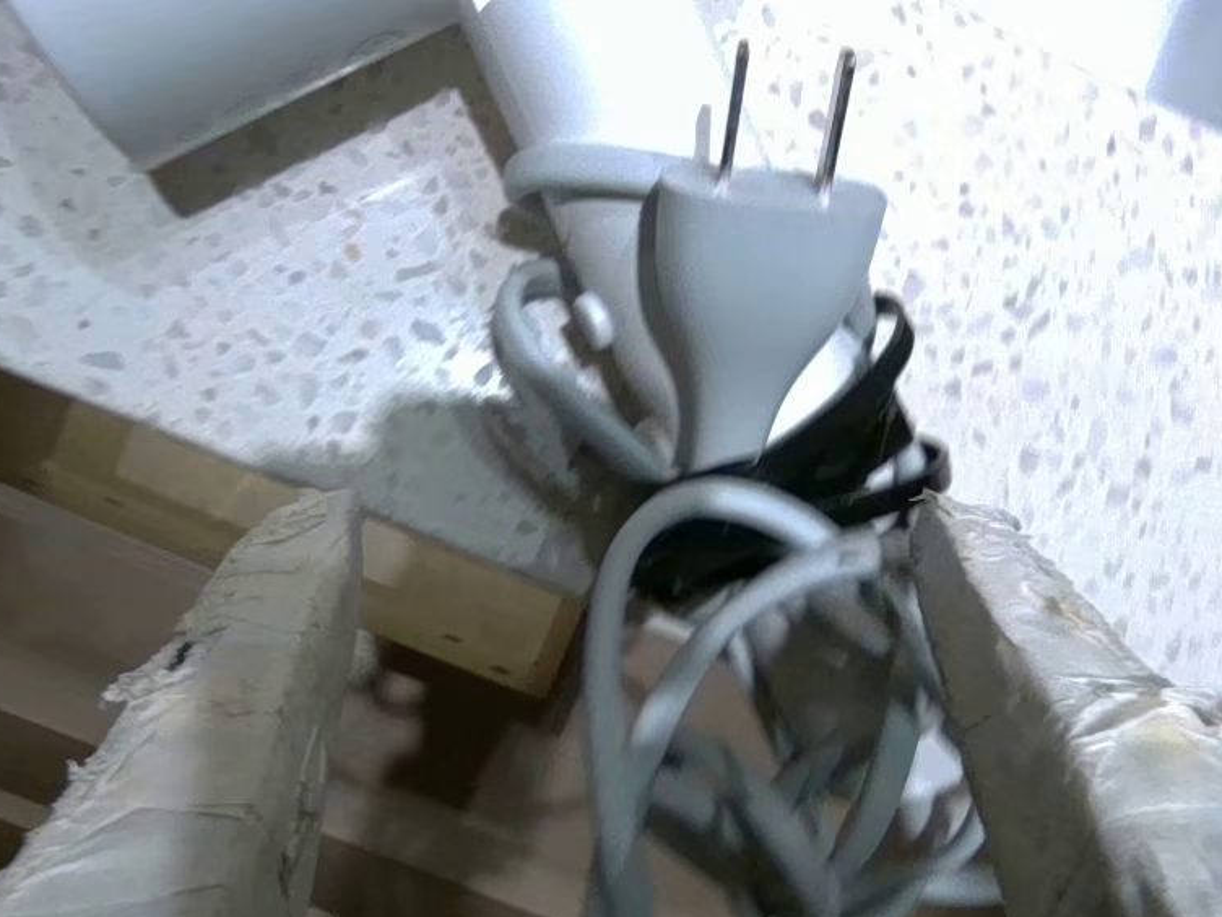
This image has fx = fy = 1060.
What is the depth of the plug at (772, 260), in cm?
16.0
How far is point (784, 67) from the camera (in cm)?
20.4
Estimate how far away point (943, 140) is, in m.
0.21
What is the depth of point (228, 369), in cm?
20.0
